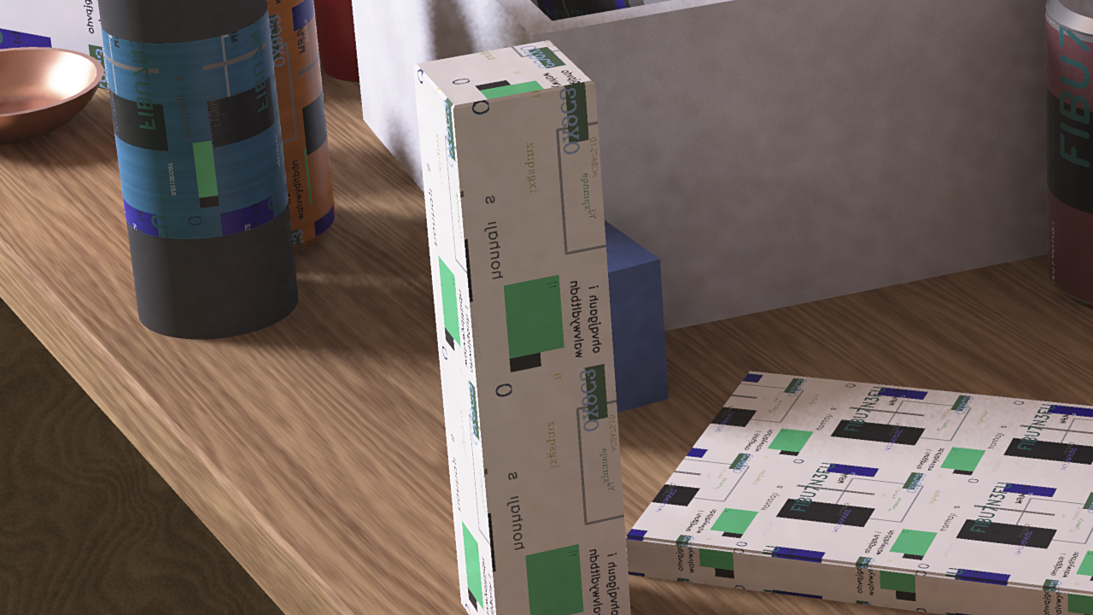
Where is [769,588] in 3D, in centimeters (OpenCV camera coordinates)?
(6.8, 8.6, 104.8)

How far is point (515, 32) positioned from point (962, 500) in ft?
0.801

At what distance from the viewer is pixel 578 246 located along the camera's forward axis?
0.977 m

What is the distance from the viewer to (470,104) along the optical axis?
0.950 meters

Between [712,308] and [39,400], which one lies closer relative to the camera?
[712,308]

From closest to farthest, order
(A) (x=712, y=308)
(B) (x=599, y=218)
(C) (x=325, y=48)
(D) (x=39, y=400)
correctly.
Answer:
1. (B) (x=599, y=218)
2. (A) (x=712, y=308)
3. (C) (x=325, y=48)
4. (D) (x=39, y=400)

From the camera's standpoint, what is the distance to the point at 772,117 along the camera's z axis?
1212mm

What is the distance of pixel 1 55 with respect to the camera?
1495 millimetres

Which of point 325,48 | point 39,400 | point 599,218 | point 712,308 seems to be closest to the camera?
point 599,218

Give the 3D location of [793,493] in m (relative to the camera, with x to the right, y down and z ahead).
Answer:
(0.078, 0.059, 1.079)

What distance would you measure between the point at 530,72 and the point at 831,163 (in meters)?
0.278

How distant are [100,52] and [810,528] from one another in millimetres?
550

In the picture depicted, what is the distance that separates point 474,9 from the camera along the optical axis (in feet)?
4.062

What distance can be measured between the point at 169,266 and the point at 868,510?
0.306m

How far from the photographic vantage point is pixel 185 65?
120.8 centimetres

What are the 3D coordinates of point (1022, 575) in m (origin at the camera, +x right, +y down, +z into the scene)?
(0.142, 0.080, 1.020)

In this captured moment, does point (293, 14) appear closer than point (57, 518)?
Yes

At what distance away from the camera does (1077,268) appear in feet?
3.987

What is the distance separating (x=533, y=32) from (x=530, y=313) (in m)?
0.216

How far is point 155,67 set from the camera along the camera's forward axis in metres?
1.209

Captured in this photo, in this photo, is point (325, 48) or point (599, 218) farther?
point (325, 48)

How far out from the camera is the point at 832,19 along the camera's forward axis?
1204 mm

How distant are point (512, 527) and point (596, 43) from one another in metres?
0.236
